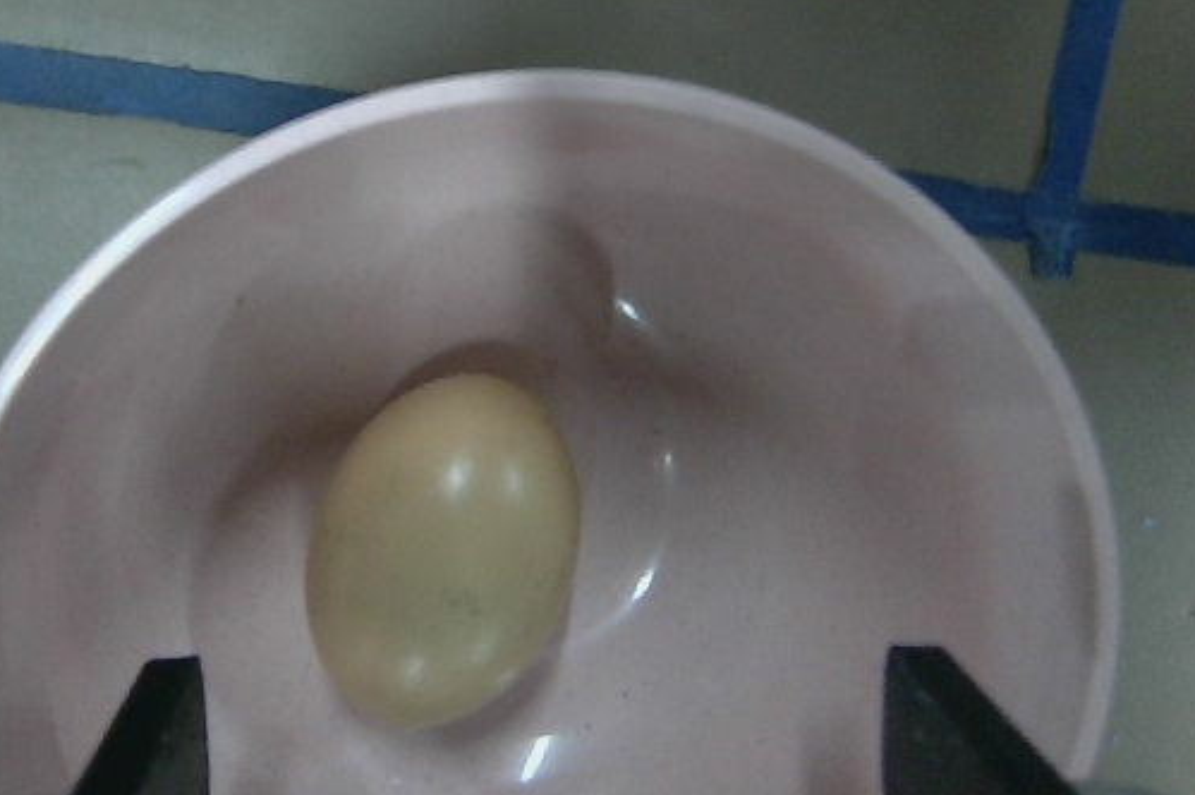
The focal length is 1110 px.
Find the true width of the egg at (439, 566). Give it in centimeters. 4.0 cm
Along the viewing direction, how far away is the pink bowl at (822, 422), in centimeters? 17.4 cm
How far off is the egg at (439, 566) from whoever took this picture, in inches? 6.4 in
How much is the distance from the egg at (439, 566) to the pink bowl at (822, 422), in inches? 2.5 in
